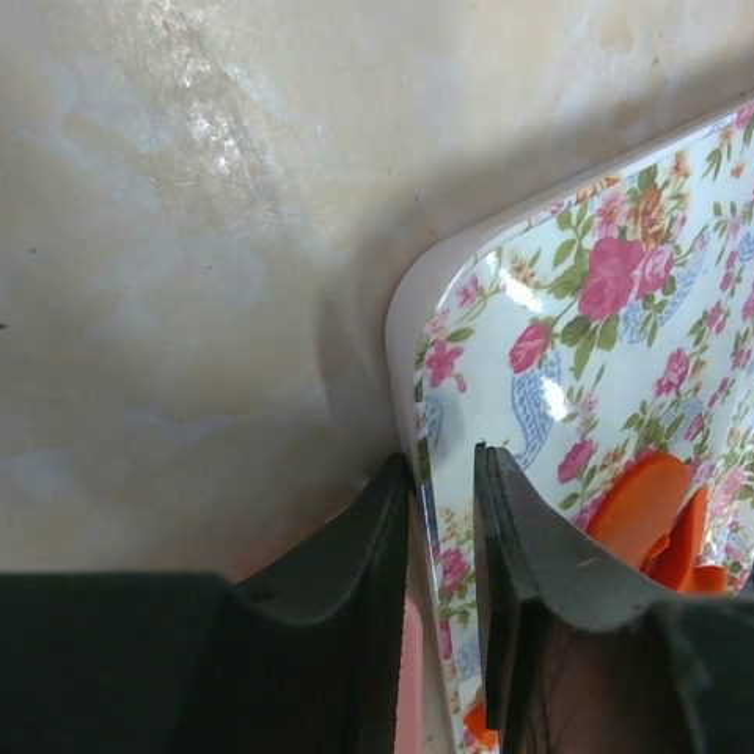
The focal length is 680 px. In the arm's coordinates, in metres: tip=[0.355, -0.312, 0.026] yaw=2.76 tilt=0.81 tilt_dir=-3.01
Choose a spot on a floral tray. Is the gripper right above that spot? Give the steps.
Floral tray: pixel (607, 325)
Spot straight below the gripper: (432, 454)
Error right in the picture ≈ 0.064 m
Error up in the picture ≈ 0.012 m
Picture right, in the arm's axes = (cos(yaw), sin(yaw)) = (cos(2.76), sin(2.76)) = (-0.928, 0.372)
Picture up, in the arm's axes = (-sin(yaw), cos(yaw)) = (-0.372, -0.928)
Move = error right · picture right + error up · picture up = 0.064 · (-0.928, 0.372) + 0.012 · (-0.372, -0.928) = (-0.064, 0.013) m
New position = tip + move = (0.355, -0.312) + (-0.064, 0.013) = (0.291, -0.299) m
Distance to move = √((-0.064)² + 0.013²) = 0.065 m
Lined up (within 0.02 m)? 0.065 ≥ 0.02, so no
